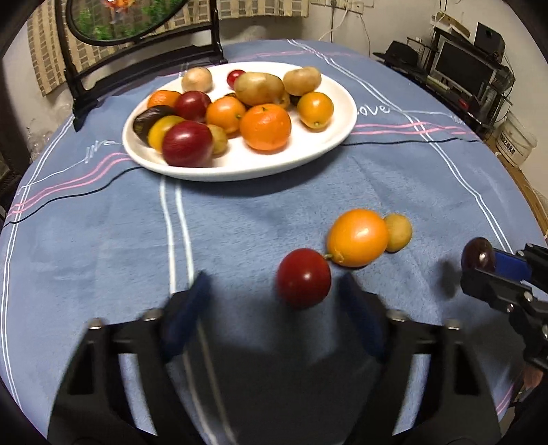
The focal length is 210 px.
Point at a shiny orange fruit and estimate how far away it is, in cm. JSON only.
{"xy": [357, 237], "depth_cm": 11.0}
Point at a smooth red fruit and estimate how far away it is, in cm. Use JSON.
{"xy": [303, 278], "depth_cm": 9.9}
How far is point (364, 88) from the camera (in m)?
0.278
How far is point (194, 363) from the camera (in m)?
0.092
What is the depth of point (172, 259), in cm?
12.7
